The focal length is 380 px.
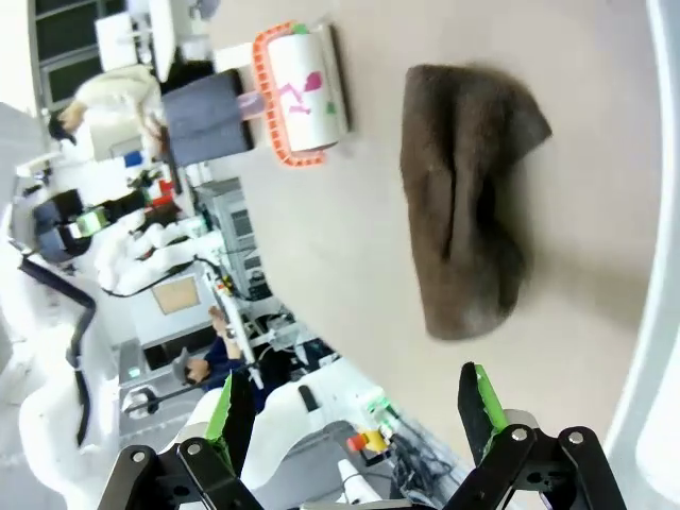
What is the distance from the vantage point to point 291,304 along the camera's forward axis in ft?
2.392

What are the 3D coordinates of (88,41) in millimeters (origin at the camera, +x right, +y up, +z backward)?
(-3349, 2940, -3767)

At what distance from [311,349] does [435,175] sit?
2.178m

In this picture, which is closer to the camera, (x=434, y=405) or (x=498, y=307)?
(x=498, y=307)

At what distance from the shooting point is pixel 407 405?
1.433 ft

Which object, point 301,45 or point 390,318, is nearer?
point 301,45

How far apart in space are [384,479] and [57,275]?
0.858 meters

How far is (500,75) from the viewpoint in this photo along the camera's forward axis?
7.44 inches

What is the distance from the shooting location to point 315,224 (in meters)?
0.503

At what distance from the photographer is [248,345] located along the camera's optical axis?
219.4cm

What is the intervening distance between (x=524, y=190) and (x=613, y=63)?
94 millimetres

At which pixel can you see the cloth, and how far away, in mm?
(469,227), 187 mm

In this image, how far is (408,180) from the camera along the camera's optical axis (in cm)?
21.2

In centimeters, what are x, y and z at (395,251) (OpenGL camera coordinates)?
(5.1, 1.0, -35.3)

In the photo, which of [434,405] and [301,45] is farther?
[434,405]

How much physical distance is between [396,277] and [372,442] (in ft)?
2.128

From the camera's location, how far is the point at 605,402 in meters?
0.188

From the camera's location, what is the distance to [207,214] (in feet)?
7.002
